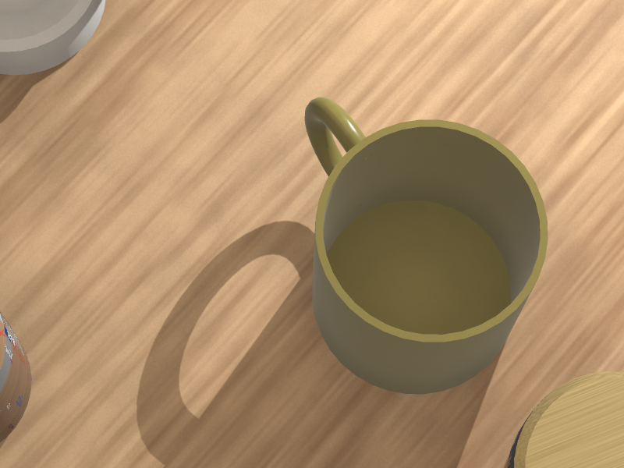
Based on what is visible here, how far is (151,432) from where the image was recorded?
74.9cm

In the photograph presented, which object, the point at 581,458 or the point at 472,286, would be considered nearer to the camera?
the point at 581,458

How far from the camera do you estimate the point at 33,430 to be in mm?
749

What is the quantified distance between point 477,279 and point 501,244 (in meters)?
0.02

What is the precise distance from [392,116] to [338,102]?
0.083ft

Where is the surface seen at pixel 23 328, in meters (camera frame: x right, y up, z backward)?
(-0.126, -0.041, -0.762)

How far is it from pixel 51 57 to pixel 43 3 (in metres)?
0.03

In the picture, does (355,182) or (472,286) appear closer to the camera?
(355,182)

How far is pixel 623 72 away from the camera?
800 mm

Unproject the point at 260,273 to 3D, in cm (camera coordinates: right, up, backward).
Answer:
(-2.3, -1.7, -77.0)

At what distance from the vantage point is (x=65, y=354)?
29.86 inches

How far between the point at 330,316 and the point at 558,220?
0.13 m

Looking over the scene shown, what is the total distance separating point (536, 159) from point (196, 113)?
155 millimetres

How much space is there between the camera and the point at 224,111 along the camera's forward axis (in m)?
0.79

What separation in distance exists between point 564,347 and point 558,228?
5.5 centimetres

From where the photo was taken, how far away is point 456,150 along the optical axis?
2.320 feet

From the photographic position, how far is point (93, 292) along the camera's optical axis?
767 millimetres

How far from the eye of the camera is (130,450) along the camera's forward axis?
74.7 cm

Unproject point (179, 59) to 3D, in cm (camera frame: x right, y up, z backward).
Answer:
(-6.1, 8.0, -79.9)

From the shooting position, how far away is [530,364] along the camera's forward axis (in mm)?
760
